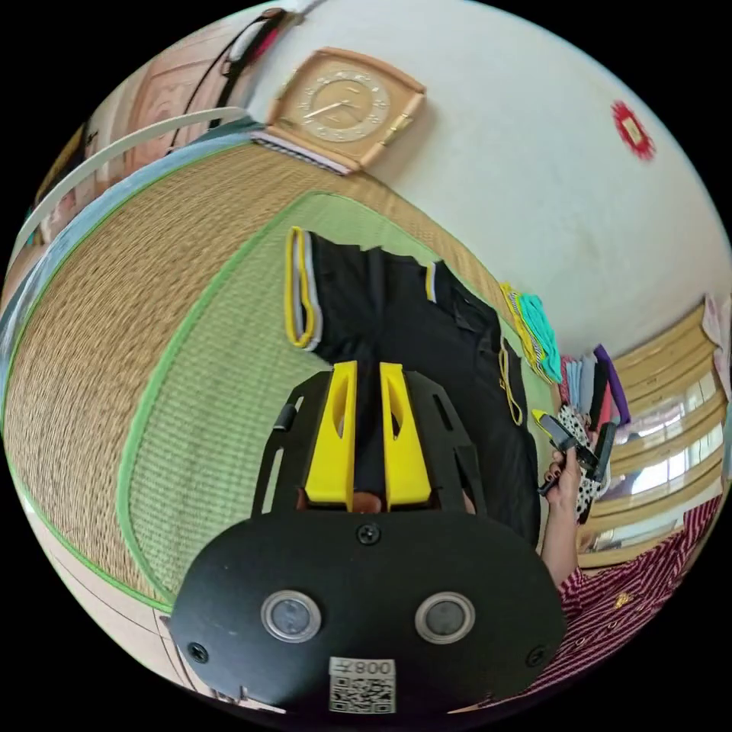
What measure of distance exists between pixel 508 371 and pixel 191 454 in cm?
75.7

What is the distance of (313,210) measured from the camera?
39.6 centimetres

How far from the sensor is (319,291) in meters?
0.309

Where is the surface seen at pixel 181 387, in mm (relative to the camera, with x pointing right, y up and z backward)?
(-216, -18, -188)

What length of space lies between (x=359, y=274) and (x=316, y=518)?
0.394 m

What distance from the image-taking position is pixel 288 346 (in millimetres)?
281

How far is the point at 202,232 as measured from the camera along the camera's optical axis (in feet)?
0.801

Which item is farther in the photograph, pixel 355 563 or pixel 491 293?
pixel 491 293

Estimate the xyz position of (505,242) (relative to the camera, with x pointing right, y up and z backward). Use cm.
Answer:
(62.5, 59.6, -77.2)

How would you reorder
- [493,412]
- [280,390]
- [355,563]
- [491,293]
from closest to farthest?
1. [355,563]
2. [280,390]
3. [493,412]
4. [491,293]

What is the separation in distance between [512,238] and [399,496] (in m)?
1.135

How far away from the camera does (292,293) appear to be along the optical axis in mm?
285

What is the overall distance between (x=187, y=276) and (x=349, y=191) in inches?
21.30

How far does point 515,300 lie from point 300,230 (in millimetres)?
1000

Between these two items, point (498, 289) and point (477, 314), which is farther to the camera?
point (498, 289)

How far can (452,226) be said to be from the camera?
780mm

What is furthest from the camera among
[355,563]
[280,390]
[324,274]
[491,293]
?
[491,293]

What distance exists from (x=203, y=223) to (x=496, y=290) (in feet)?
3.602

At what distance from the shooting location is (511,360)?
2.075ft

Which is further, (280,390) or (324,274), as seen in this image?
(324,274)

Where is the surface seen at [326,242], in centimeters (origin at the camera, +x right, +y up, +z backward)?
(-8.3, 24.0, -35.2)

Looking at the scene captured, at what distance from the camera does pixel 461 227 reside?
30.57 inches

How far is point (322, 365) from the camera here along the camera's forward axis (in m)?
0.297
